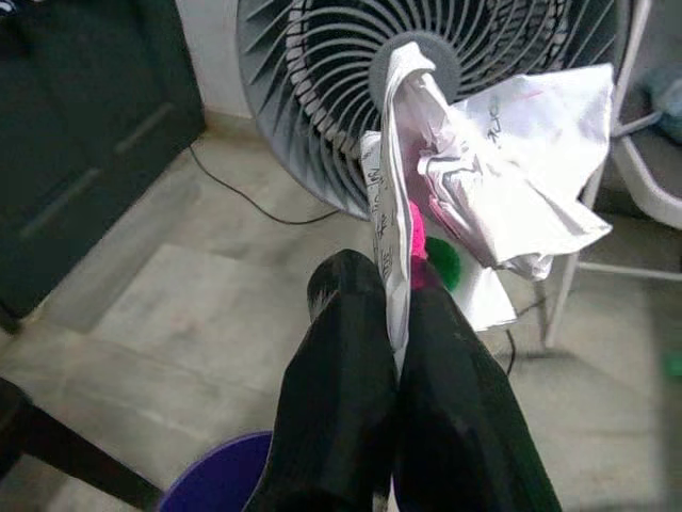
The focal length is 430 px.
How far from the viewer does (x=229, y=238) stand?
3.563ft

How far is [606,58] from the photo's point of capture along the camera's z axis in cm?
28.0

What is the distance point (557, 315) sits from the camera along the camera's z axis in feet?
2.77

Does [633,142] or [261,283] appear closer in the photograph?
[633,142]

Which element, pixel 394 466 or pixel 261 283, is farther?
pixel 261 283

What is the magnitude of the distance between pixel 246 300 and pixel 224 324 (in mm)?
72

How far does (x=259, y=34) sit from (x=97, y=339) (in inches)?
33.05

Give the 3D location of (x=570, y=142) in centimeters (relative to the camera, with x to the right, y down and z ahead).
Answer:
(5.8, -2.7, 10.9)

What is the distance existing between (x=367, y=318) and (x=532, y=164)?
71 mm

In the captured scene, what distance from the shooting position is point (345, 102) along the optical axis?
334mm

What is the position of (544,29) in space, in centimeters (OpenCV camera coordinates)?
(13.4, -14.5, 28.3)

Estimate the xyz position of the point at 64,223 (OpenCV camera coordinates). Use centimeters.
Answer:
(-62.1, -6.2, 97.9)

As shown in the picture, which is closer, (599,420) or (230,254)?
(599,420)

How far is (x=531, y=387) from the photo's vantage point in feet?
2.73

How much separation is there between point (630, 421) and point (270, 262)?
0.79 metres

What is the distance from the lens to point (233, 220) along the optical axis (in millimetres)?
1127

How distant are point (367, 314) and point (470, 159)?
0.188 feet

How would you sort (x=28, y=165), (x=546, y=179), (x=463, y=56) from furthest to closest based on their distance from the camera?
(x=28, y=165) > (x=463, y=56) > (x=546, y=179)

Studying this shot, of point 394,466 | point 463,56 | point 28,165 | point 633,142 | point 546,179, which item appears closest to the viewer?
point 394,466

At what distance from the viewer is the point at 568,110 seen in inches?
4.34

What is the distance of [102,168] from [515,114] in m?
1.13

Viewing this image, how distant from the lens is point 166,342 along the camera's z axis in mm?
909

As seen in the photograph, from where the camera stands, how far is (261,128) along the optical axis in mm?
344
